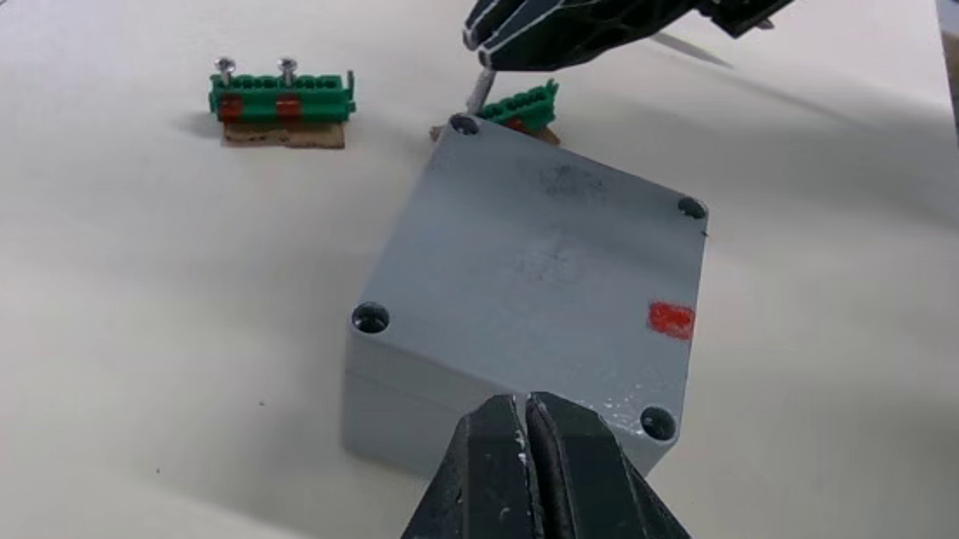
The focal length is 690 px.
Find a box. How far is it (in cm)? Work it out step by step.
Position in the image: (528, 304)
Edges: (372, 270), (687, 378)
Size in the image = √((687 - 372)² + (378 - 270)²) = 333 px
True size ≈ 6.8 cm
Depth = focal length × true size / size in the image = 690 × 6.8 / 333 = 14.1 cm
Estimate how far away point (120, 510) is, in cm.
14.7
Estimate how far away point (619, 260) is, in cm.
15.4
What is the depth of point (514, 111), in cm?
22.5
